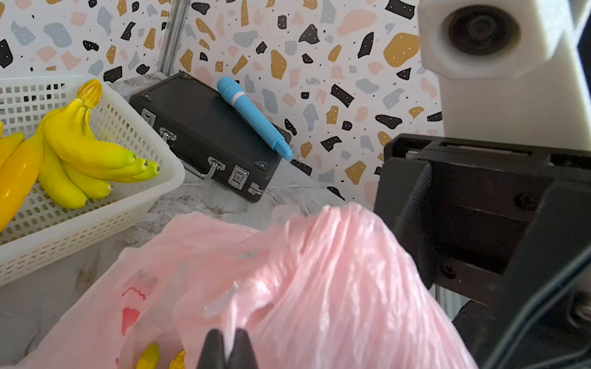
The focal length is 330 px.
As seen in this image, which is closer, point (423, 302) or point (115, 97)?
point (423, 302)

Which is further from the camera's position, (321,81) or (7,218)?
(321,81)

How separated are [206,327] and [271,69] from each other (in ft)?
2.382

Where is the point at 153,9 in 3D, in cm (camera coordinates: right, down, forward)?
(-32.2, -37.6, 67.8)

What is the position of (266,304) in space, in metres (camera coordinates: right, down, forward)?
(-0.010, 0.034, 0.101)

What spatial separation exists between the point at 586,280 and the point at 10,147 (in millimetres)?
489

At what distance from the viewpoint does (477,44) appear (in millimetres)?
120

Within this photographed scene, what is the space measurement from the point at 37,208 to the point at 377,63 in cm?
64.8

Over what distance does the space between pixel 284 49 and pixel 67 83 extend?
1.511 feet

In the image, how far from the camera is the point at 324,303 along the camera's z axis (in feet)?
0.346

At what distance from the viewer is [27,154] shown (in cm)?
33.8

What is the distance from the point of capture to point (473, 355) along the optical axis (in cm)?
11.2

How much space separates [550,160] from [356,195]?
690 millimetres

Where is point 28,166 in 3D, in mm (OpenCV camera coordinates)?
(-317, -18, 336)

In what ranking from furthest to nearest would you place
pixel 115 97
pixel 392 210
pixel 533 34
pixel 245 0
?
pixel 245 0
pixel 115 97
pixel 392 210
pixel 533 34

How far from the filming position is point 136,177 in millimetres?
399

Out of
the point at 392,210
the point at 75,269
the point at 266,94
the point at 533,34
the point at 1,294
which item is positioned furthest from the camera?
the point at 266,94

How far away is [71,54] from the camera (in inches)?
21.27

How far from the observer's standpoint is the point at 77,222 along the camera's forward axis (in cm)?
28.2

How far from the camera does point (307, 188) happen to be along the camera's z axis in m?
0.723

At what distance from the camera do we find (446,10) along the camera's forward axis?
0.114m

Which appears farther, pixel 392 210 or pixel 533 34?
pixel 392 210

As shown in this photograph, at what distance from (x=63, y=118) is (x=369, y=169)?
24.72 inches
